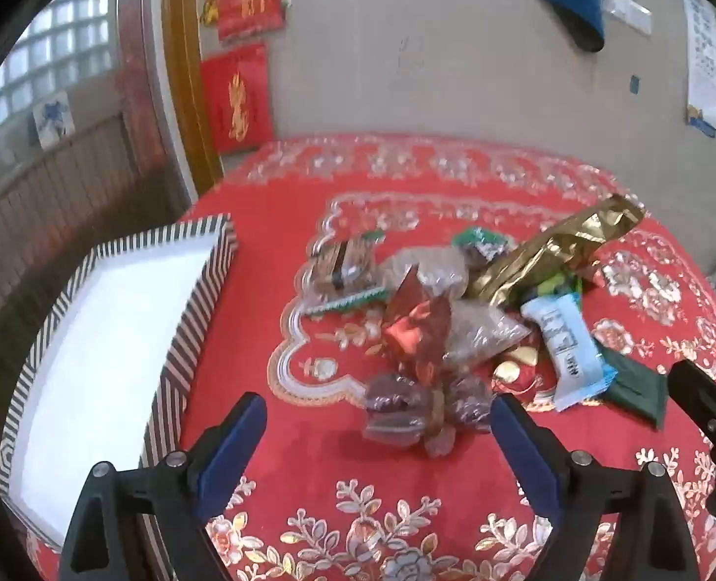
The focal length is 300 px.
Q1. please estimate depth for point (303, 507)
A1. 0.117 m

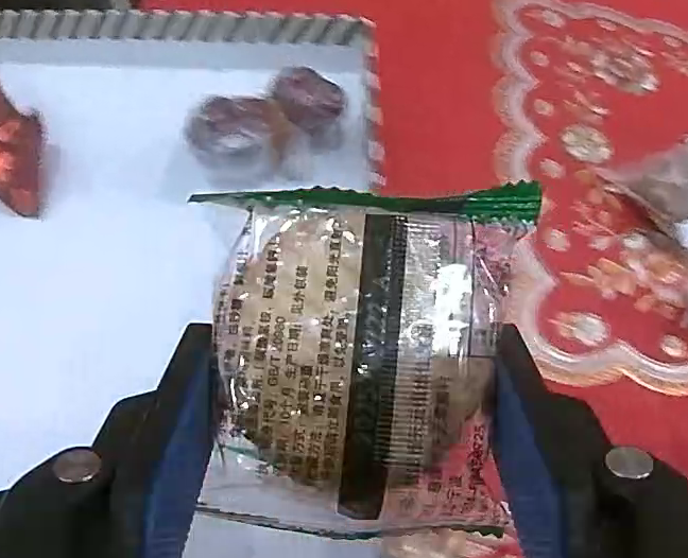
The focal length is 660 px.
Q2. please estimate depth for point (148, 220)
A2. 0.283 m

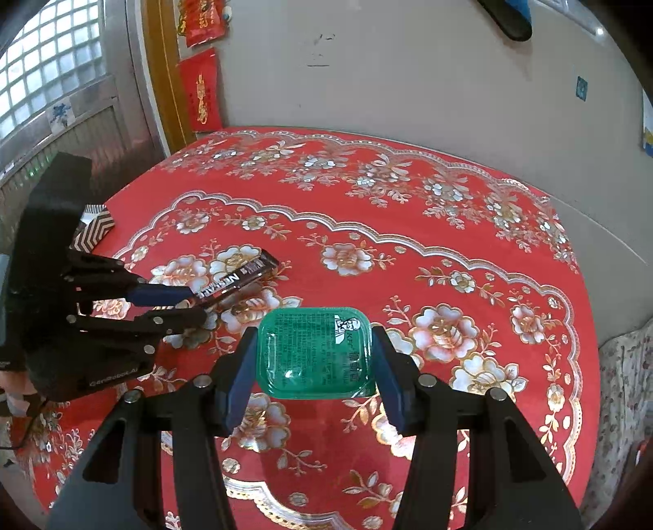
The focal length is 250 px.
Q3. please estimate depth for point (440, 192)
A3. 0.319 m

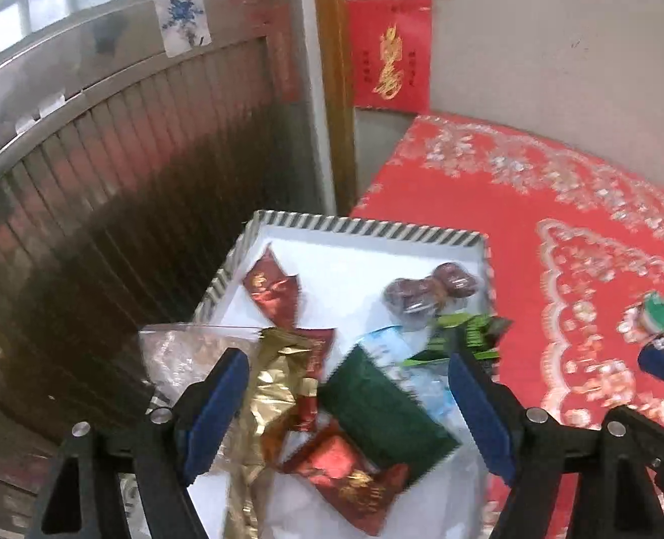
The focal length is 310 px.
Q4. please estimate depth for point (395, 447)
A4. 0.164 m

